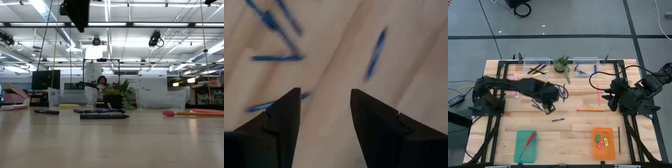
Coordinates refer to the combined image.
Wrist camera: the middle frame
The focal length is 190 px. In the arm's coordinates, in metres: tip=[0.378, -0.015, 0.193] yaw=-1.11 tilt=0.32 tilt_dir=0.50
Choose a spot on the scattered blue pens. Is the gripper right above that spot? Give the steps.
Scattered blue pens: at (271, 20)
Where the gripper would land: (320, 75)
Offset right in the picture ≈ -0.081 m
Offset up in the picture ≈ 0.089 m
Picture right, in the arm's axes = (cos(yaw), sin(yaw)) = (cos(-1.11), sin(-1.11)) = (0.445, -0.896)
Picture up, in the arm's axes = (-sin(yaw), cos(yaw)) = (0.896, 0.445)
Move = offset right × picture right + offset up × picture up = -0.081 × (0.445, -0.896) + 0.089 × (0.896, 0.445) = (0.044, 0.112) m
Goal = tip + move = (0.378, -0.015) + (0.044, 0.112) = (0.422, 0.097) m
Distance to move = √(0.044² + 0.112²) = 0.120 m
Lined up (within 0.02 m)? 0.120 ≥ 0.02, so no
